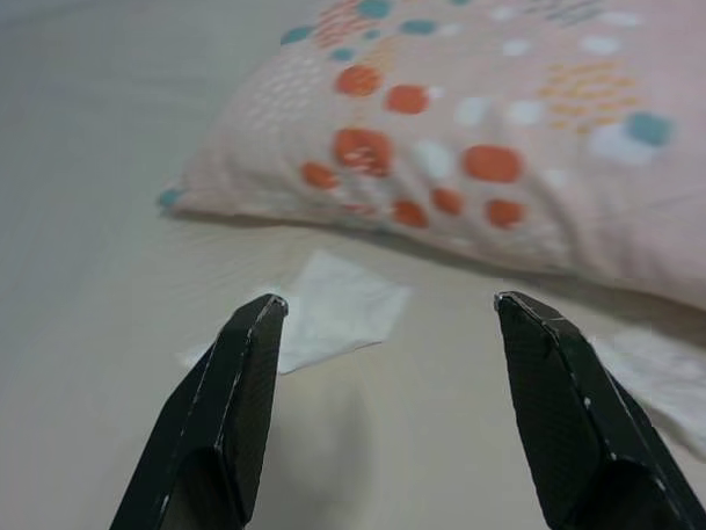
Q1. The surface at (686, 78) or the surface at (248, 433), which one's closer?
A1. the surface at (248, 433)

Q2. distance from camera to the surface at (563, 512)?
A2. 75 millimeters

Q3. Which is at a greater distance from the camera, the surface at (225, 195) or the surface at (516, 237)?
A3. the surface at (225, 195)

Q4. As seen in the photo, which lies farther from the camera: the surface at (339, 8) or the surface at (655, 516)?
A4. the surface at (339, 8)

